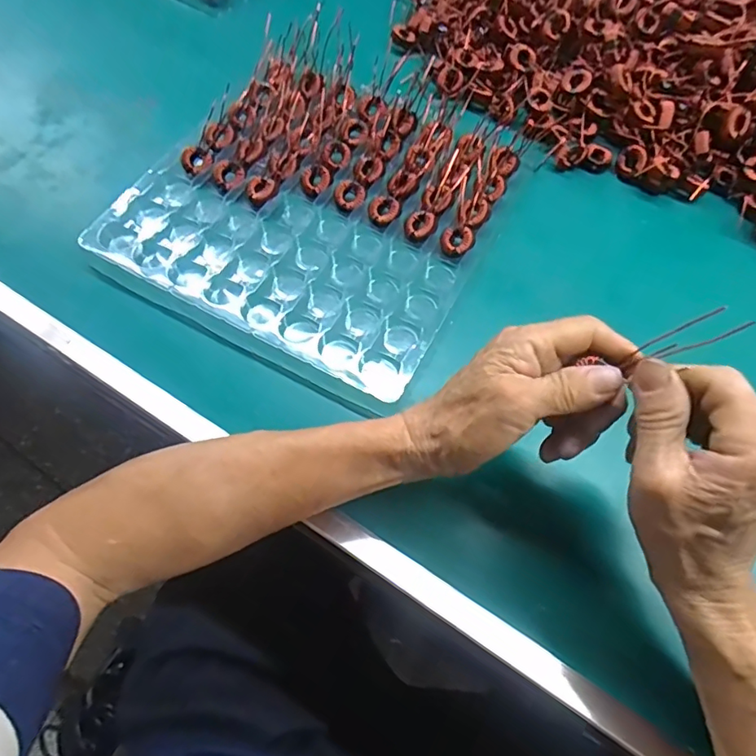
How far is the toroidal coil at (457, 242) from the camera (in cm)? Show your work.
Opposite edges: (439, 241), (475, 241)
Actual size ≈ 3.0 cm
Size in the image = 475 - 439 = 36 px
Focal length ≈ 510 px
Depth = focal length * actual size / size in the image = 510 * 3.0 / 36 = 42.5 cm
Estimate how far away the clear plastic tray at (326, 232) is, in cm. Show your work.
Opposite edges: (112, 202), (420, 365)
Actual size ≈ 30.2 cm
Size in the image = sqrt((420 - 112)^2 + (365 - 202)^2) = 348 px
Depth = focal length * actual size / size in the image = 510 * 30.2 / 348 = 44.3 cm
